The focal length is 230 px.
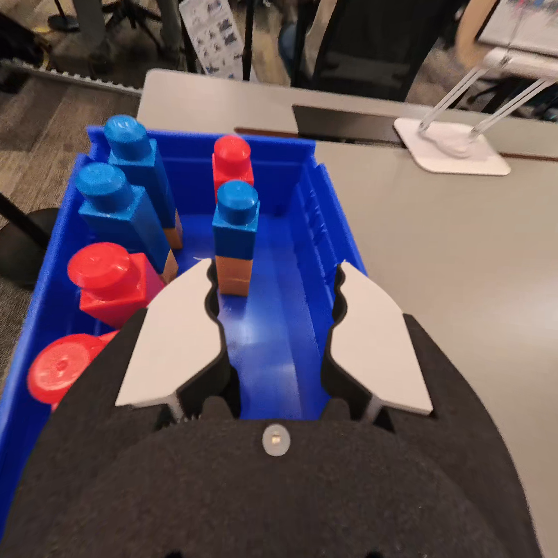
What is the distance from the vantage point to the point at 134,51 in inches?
72.01

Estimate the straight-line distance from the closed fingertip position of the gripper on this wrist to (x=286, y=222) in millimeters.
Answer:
193

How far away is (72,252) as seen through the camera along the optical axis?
0.162m

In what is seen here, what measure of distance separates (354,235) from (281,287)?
14.3 centimetres

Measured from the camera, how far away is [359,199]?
1.233ft

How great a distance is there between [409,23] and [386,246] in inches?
44.38

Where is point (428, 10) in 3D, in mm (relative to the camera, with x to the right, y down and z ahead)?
(545, -978, 852)

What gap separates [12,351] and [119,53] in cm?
219.9

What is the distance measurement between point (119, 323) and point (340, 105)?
582mm

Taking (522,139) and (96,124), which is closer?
(522,139)

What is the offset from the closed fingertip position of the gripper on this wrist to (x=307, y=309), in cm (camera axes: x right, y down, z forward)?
(3.3, 4.6, 12.6)

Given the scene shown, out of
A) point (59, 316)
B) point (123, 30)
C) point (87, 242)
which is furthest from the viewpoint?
point (123, 30)

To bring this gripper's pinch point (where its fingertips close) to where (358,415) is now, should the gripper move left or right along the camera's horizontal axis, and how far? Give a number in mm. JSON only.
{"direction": "right", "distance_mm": 24}

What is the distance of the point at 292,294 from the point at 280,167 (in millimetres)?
147

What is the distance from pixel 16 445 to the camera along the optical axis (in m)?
0.111

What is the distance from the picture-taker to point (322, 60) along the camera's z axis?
98.2 centimetres

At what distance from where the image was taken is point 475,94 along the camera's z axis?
256.7cm

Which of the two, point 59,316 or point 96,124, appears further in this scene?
point 96,124

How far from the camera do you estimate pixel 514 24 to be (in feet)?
0.997

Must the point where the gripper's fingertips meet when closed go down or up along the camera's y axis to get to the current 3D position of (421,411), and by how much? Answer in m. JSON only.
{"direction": "down", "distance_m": 0.043}

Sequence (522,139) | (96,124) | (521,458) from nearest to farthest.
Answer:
(521,458)
(522,139)
(96,124)

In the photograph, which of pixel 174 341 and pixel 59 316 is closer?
pixel 174 341

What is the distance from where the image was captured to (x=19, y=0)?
75.00 inches

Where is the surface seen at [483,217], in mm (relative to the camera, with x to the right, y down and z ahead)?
(357, -108, 409)

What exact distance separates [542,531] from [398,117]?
26.32 inches

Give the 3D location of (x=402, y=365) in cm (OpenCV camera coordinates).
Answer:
(3.7, 2.6, 7.0)

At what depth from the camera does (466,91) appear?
254.9 centimetres
